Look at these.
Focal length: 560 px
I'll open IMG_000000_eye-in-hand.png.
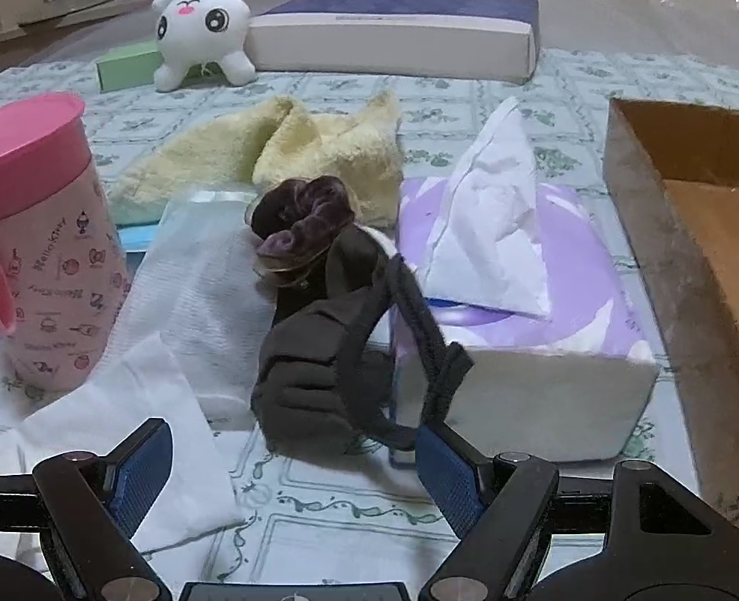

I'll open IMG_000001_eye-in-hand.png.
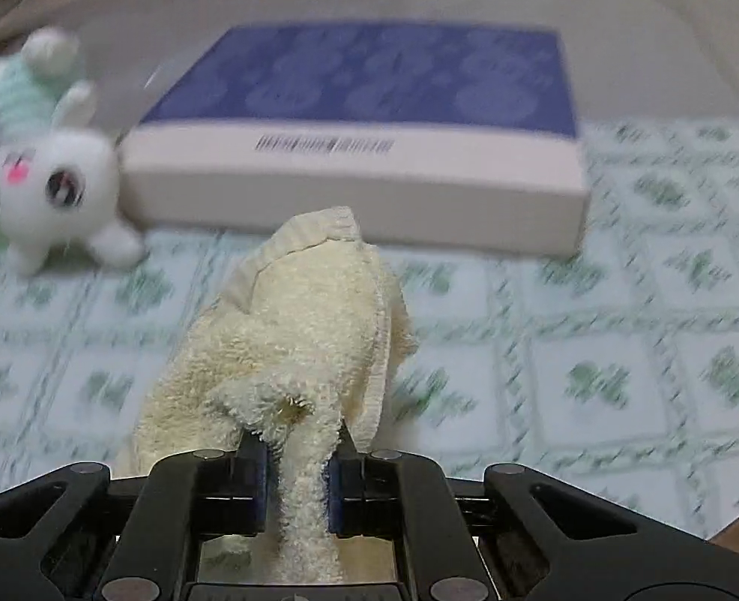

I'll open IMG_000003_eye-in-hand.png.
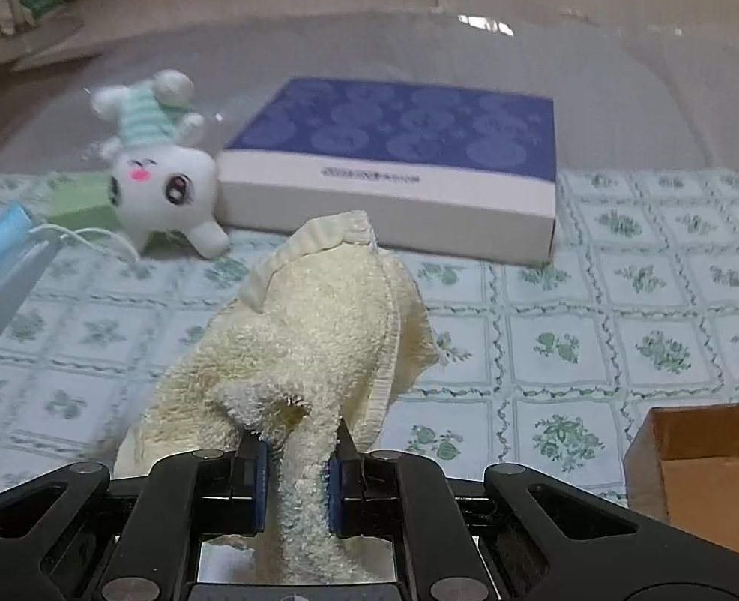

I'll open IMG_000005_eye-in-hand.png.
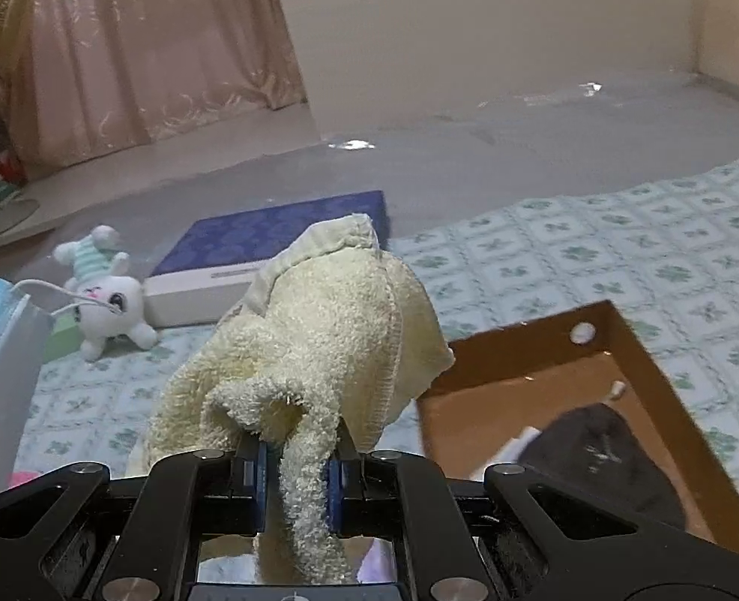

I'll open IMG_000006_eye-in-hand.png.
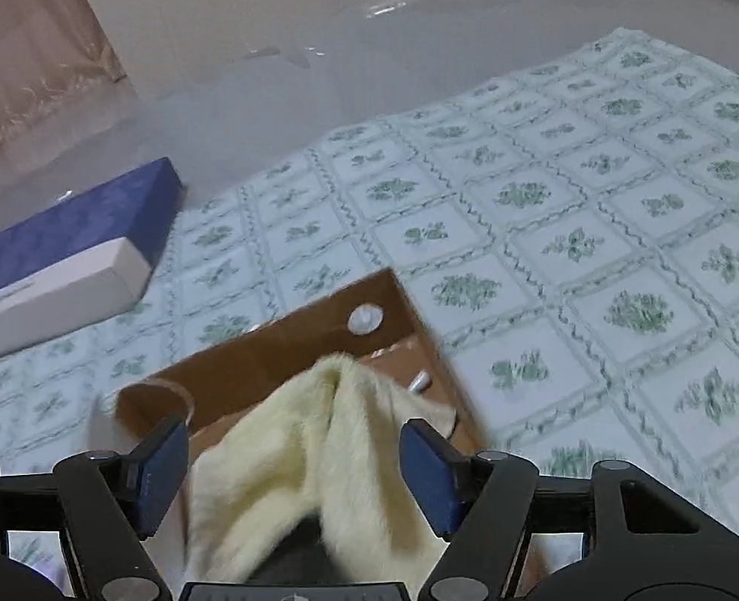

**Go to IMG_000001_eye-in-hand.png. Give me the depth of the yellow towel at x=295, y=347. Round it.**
Around 14cm.

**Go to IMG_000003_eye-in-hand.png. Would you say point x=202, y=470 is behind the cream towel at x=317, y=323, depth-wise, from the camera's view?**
Nope

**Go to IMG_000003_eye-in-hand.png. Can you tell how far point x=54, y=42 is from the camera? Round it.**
Point x=54, y=42 sits about 129cm away.

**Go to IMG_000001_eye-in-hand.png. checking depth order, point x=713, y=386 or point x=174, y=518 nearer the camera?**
The closer one is point x=174, y=518.

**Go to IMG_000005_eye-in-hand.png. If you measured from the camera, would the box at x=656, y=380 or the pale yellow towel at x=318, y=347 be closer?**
Should be the pale yellow towel.

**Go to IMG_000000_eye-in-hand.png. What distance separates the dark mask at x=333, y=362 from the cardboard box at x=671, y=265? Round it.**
Straight line: 18cm.

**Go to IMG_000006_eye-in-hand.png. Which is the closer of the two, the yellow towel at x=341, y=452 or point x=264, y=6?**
The yellow towel at x=341, y=452, I think.

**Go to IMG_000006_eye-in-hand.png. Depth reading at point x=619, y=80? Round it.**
Roughly 62cm from the viewpoint.

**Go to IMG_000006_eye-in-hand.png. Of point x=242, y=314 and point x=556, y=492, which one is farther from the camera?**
It's point x=242, y=314.

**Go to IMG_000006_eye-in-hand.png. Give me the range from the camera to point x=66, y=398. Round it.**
48cm or so.

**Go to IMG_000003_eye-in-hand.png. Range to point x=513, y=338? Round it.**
45cm.

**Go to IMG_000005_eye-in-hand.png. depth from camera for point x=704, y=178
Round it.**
Point x=704, y=178 sits about 85cm away.

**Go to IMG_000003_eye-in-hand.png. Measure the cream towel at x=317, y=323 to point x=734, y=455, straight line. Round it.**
Estimated: 37cm.

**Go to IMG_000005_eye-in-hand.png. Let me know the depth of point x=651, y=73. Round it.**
Around 143cm.

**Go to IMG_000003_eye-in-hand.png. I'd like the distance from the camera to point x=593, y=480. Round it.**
I'd say 35cm.

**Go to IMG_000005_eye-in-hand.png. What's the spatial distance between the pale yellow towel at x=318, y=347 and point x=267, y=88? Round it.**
My estimate is 212cm.

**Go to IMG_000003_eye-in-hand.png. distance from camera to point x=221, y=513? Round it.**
About 9cm from the camera.

